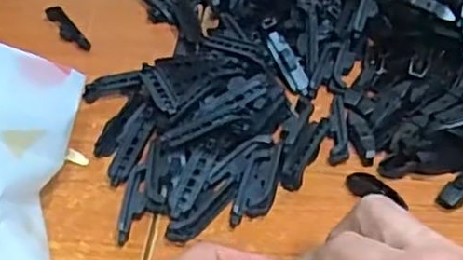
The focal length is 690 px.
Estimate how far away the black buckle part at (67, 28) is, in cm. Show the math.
Edge pixels: (48, 7), (84, 51)
Actual size ≈ 5.7 cm
Apparent size = sqrt((84 - 48)^2 + (51 - 7)^2) = 57 px
Distance from the camera = focal length * actual size / apparent size = 690 * 5.7 / 57 = 69.0 cm
